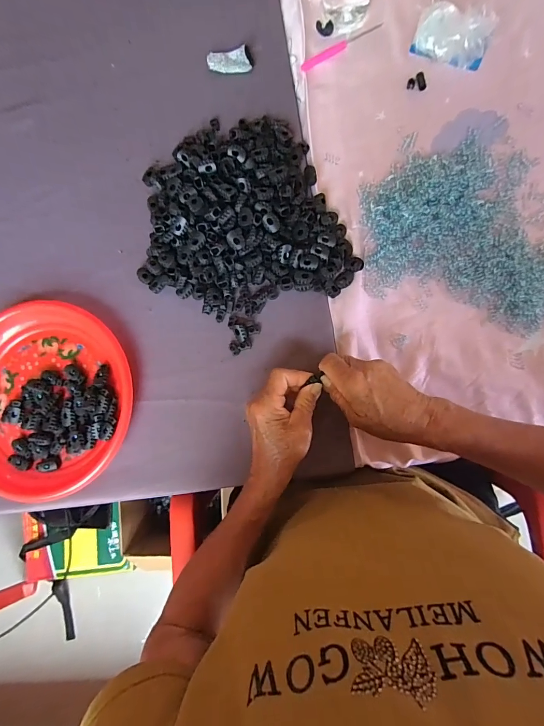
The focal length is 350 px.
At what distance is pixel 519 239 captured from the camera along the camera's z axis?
389 millimetres

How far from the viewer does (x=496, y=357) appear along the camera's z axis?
0.39 m

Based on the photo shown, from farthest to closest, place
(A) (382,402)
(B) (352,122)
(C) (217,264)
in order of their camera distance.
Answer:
(B) (352,122)
(C) (217,264)
(A) (382,402)

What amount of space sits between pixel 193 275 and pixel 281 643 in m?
0.34

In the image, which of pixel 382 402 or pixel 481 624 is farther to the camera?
pixel 382 402

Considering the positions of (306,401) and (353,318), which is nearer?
(306,401)

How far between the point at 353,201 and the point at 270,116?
149 millimetres

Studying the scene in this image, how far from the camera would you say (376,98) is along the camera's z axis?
1.413ft

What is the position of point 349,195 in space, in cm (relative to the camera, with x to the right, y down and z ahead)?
(9.3, -20.1, 42.1)

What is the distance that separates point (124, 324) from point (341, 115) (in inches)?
14.60

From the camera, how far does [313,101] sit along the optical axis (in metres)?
0.44

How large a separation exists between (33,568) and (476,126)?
1262 mm

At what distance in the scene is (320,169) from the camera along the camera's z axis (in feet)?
1.40

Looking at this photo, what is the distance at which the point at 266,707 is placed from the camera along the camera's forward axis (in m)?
0.18

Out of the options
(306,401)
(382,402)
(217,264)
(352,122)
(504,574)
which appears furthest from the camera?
(352,122)

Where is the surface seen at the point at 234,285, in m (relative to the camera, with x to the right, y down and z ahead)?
(-0.043, -0.091, 0.411)

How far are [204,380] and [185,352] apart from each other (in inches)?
1.64

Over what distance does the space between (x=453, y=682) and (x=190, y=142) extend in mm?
540

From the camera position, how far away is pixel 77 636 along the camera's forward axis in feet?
3.25

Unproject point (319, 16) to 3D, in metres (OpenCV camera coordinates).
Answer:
(0.060, -0.437, 0.442)

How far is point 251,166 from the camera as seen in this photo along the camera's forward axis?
41.1 cm

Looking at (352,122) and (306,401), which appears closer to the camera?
(306,401)

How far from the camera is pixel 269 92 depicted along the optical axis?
0.44 meters
